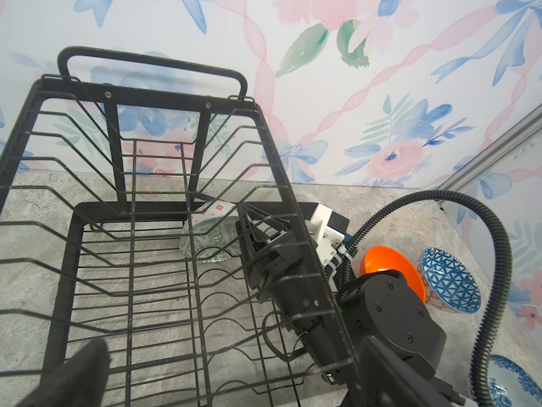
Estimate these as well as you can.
Query: Estimate depth: the spot at (x=266, y=67). Round it.
Result: 0.40 m
Query: In this picture, how far from the camera is the spot at (x=409, y=276)? Round it.
Result: 0.50 m
Query: Camera-wise, the spot at (x=322, y=23) or the spot at (x=23, y=21), which is closer?
Result: the spot at (x=23, y=21)
Query: Quick check: how far is the spot at (x=444, y=271) from the spot at (x=286, y=52)? Round it.
Result: 0.50 m
Query: The spot at (x=23, y=21) is how far from the spot at (x=409, y=276)? Round it.
Result: 0.67 m
Query: Need depth of the spot at (x=187, y=264) from the camera. Round it.
Result: 0.38 m
Query: Estimate the distance between the camera and the spot at (x=444, y=271). Round it.
Result: 0.57 m
